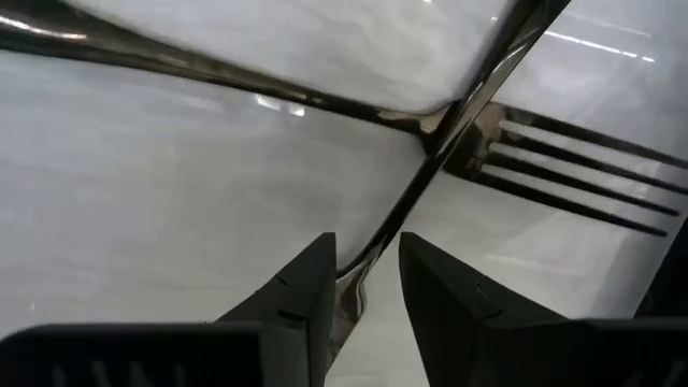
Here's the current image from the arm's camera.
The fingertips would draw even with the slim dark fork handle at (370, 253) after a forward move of 0.9 cm.
